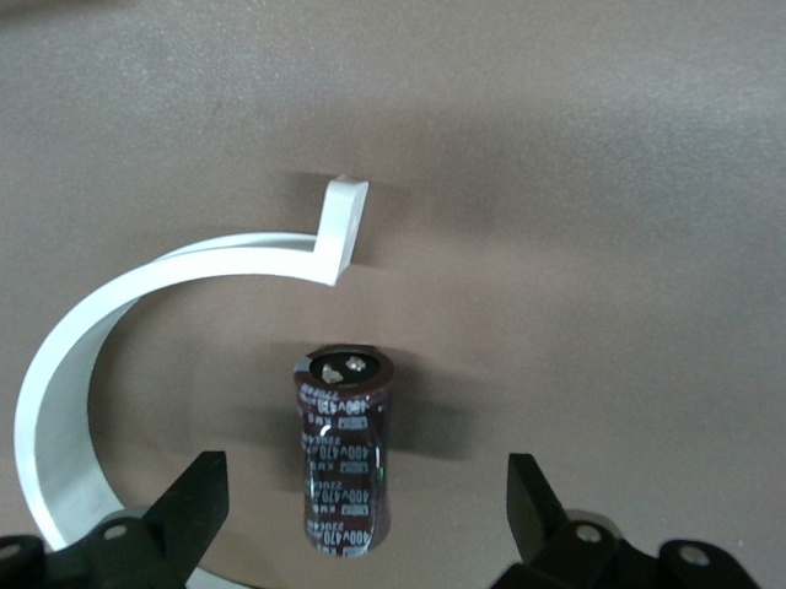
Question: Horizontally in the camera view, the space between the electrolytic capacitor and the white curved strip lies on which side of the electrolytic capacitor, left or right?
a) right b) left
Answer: b

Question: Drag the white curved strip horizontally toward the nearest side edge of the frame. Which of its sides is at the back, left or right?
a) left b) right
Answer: b

